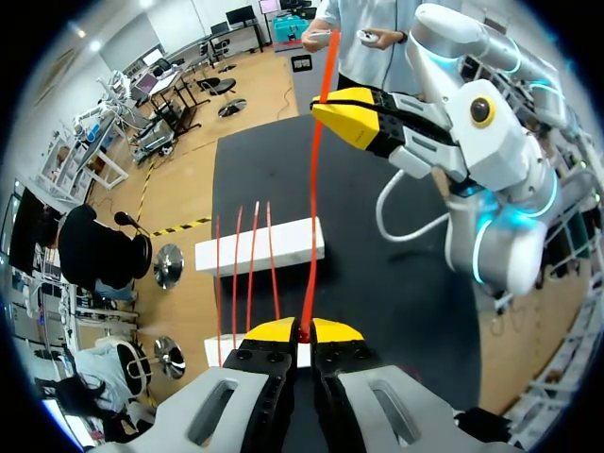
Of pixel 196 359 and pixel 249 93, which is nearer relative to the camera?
pixel 196 359

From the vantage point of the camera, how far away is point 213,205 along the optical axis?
0.566 m

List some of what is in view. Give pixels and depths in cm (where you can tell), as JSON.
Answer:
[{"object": "white block", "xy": [260, 258], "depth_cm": 37.9}, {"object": "red tape", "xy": [313, 209]}]

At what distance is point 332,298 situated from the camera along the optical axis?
1.457ft

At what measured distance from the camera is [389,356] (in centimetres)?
38.0

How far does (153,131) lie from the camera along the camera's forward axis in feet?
5.313

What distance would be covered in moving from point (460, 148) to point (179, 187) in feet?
6.811

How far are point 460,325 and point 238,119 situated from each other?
2402 mm

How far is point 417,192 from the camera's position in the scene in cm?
51.0

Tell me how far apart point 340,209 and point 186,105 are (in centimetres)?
292.7

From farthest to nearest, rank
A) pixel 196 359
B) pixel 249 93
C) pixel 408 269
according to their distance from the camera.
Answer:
pixel 249 93 → pixel 196 359 → pixel 408 269

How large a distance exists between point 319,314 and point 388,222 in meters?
0.289

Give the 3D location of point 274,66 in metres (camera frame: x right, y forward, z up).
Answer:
(-0.498, 2.266, 2.581)

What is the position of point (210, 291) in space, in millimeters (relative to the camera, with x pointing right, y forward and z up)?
(-684, 1279, -415)

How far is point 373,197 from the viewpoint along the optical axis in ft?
1.698

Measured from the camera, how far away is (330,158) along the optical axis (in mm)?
576

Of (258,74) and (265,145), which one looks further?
(258,74)

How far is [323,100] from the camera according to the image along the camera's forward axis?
119mm
